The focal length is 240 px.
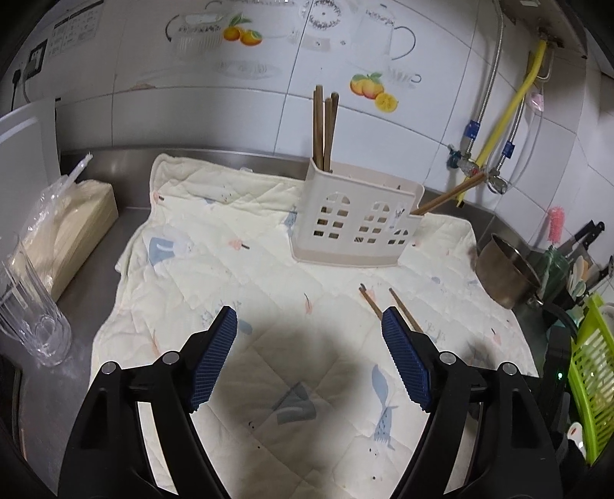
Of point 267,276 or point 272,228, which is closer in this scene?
point 267,276

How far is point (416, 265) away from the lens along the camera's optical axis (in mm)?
427

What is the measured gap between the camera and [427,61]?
0.981 feet

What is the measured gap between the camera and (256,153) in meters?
0.367

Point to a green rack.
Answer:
(591, 368)

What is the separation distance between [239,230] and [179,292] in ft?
0.492

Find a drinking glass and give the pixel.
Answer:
(30,318)

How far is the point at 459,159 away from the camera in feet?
1.390

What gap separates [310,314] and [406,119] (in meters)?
0.389

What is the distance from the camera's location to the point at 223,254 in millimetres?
323

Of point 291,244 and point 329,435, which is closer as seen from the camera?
point 329,435

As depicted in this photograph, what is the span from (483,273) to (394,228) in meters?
0.285

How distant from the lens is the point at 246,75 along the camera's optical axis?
0.971 feet

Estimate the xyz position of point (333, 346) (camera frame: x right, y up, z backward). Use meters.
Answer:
(0.027, -0.112, -0.253)

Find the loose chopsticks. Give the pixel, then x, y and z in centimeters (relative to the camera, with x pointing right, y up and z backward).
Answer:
(371, 302), at (8.7, -7.6, -31.8)

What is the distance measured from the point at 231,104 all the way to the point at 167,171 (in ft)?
0.500

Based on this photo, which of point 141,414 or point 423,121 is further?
point 423,121

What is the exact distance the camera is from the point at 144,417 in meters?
0.131

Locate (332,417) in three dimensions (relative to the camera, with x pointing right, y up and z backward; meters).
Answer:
(0.022, -0.164, -0.185)

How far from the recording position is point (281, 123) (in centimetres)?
36.1
